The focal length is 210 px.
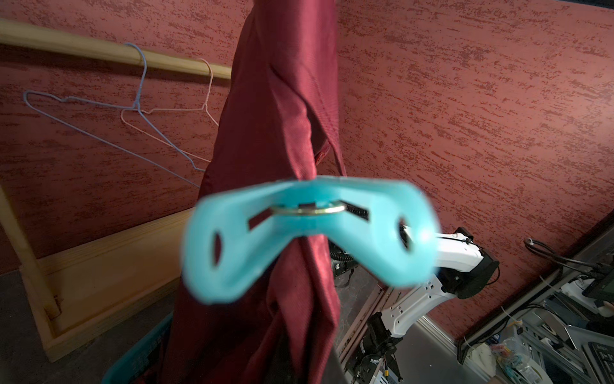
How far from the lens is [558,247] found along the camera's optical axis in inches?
23.18

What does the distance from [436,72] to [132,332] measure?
1.08m

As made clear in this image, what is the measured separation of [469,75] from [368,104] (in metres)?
0.31

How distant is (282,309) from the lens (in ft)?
0.24

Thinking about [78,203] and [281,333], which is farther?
[78,203]

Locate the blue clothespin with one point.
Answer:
(309, 233)

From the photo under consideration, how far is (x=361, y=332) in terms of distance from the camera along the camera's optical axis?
2.360 ft

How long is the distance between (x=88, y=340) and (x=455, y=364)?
41.52 inches

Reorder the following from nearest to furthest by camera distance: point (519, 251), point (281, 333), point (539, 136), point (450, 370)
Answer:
point (281, 333) → point (539, 136) → point (519, 251) → point (450, 370)

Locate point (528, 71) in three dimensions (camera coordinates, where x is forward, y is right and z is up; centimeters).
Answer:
(55.5, 57.9, 28.8)

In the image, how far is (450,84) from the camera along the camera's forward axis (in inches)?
26.01

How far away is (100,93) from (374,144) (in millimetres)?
827

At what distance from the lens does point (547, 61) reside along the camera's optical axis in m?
0.53

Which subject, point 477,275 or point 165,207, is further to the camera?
point 165,207

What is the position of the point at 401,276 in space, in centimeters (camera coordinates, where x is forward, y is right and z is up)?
(7.3, 3.3, -2.7)

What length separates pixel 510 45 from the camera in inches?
22.26

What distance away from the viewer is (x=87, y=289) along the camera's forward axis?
1.837 feet

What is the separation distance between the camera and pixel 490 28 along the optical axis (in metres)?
0.58
